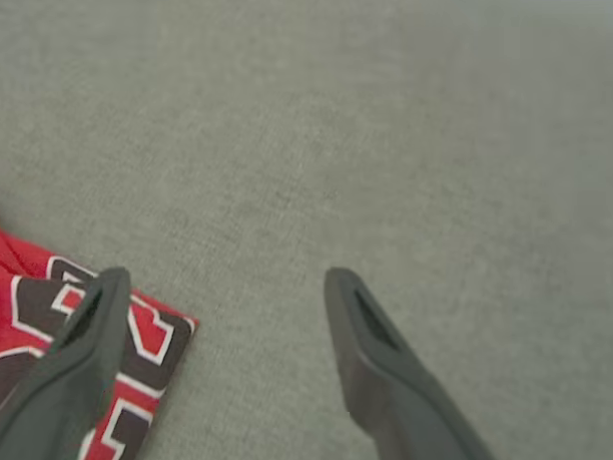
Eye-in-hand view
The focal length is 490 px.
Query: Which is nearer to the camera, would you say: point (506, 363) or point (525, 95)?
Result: Point (506, 363).
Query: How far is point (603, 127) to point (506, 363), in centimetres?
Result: 15.7 centimetres.
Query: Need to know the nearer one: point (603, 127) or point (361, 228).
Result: Point (361, 228).
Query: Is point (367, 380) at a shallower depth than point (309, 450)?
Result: Yep.
